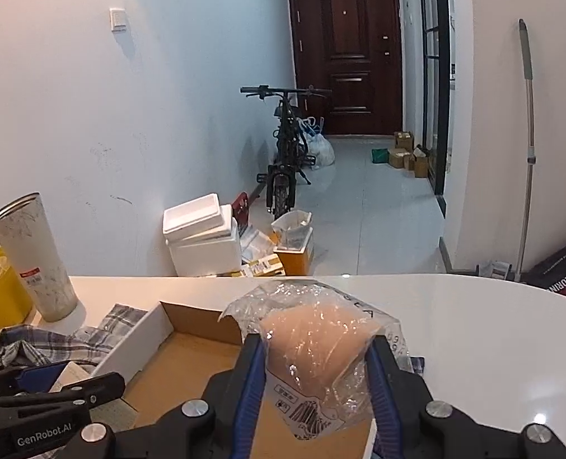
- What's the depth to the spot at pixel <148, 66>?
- approx. 125.4 centimeters
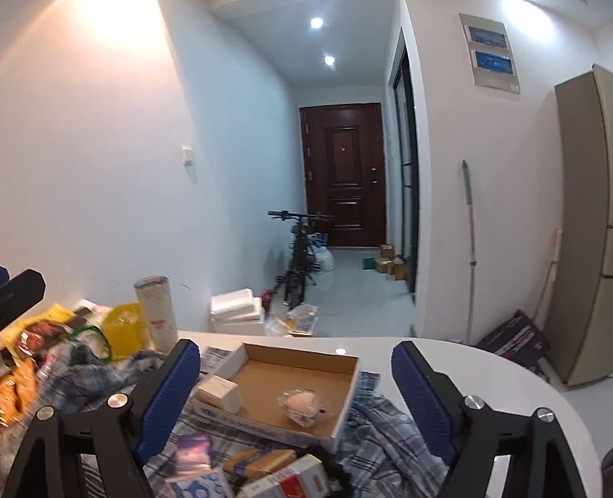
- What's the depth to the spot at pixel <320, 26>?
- approx. 192.2 centimeters
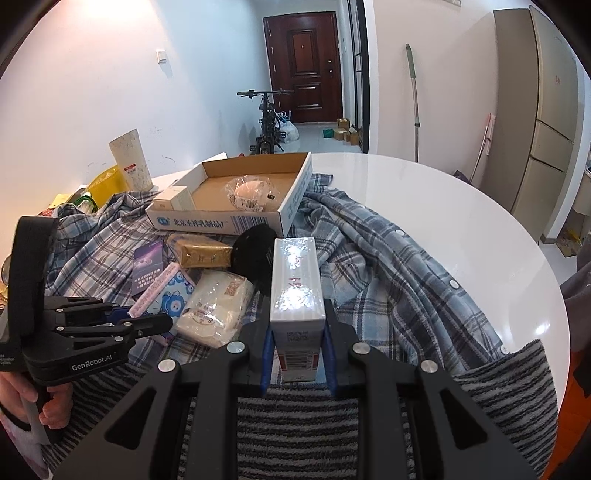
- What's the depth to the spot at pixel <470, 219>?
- approx. 29.5 centimeters
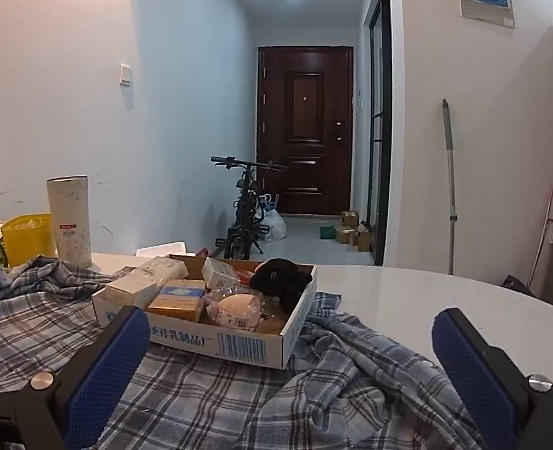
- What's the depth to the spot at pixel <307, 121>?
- approx. 411.8 centimeters
